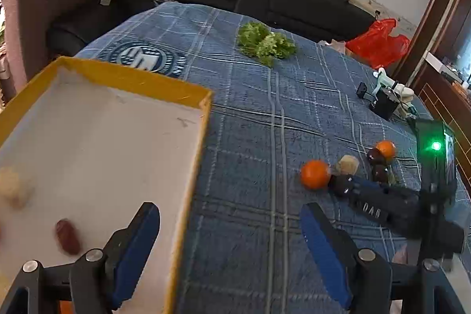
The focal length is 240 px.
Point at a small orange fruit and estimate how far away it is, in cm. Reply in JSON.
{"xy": [315, 170], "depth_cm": 26.5}
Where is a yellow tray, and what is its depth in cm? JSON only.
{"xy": [143, 82], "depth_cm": 29.0}
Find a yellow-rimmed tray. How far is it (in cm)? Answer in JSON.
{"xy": [102, 138], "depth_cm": 24.2}
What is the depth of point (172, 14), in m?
0.539
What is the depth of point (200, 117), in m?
0.308
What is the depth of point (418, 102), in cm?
58.0
